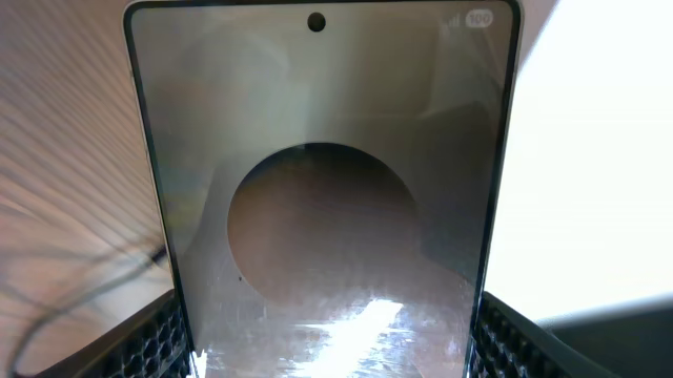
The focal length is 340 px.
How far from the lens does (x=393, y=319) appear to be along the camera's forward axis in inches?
3.53

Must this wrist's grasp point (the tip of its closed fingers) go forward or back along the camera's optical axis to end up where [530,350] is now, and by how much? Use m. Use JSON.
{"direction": "back", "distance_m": 0.029}

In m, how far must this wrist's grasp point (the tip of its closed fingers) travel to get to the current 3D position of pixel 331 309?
0.006

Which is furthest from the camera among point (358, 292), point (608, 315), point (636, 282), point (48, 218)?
point (608, 315)

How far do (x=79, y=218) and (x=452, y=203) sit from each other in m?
0.255

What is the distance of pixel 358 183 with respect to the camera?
7.9 cm

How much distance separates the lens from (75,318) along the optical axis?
317 mm

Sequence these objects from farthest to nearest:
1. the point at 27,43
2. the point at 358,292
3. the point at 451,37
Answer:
1. the point at 27,43
2. the point at 358,292
3. the point at 451,37

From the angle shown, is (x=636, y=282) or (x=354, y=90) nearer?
(x=354, y=90)

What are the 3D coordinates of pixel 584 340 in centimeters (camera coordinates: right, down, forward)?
(53.9, 33.3, 74.4)

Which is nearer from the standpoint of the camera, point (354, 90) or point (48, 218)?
point (354, 90)

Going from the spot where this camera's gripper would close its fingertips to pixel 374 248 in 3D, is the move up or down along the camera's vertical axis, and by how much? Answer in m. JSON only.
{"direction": "up", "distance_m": 0.019}

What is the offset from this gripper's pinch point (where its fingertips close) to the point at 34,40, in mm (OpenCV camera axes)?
(-129, -98, 49)

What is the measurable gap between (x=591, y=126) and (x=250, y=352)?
51.5cm

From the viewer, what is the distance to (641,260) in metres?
0.493

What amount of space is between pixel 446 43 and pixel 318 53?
0.085 ft

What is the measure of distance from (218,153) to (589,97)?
0.500 meters

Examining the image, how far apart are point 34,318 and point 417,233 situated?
0.353 m

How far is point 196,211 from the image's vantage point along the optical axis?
0.270ft

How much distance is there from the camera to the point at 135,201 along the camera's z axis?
249 millimetres

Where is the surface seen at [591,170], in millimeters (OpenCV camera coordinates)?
(359, -27, 482)

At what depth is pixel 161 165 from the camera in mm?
78

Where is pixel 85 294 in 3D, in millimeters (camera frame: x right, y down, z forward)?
(-224, 93, 299)

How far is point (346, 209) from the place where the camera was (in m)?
0.081

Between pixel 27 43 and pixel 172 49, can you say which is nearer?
pixel 172 49

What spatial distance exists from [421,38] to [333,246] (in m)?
0.050

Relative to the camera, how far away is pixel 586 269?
600mm
